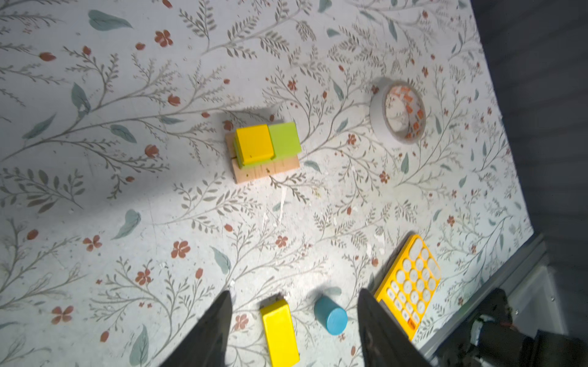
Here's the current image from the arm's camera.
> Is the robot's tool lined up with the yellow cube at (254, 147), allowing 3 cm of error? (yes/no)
No
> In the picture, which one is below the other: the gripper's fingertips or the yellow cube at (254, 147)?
The gripper's fingertips
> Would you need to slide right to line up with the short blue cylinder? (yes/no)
Yes
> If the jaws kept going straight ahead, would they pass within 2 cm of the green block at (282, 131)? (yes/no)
No
